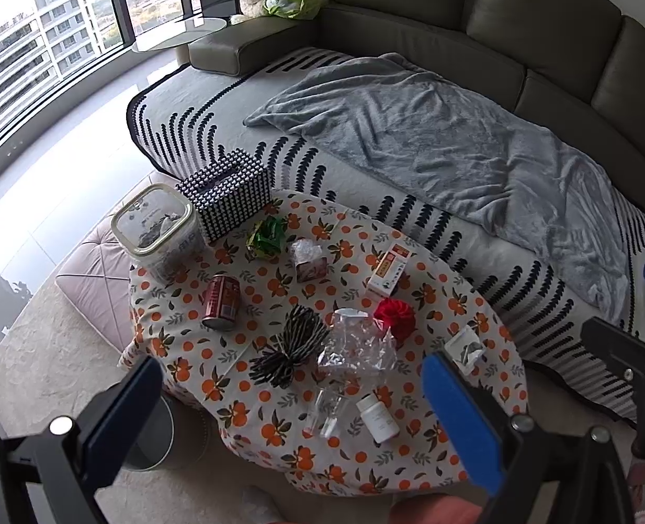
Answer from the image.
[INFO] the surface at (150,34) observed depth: 121 cm
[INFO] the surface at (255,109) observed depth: 90 cm
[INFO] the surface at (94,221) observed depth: 123 cm
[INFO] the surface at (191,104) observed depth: 93 cm
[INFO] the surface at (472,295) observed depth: 66 cm
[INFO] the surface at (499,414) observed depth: 8 cm
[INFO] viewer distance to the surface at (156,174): 120 cm
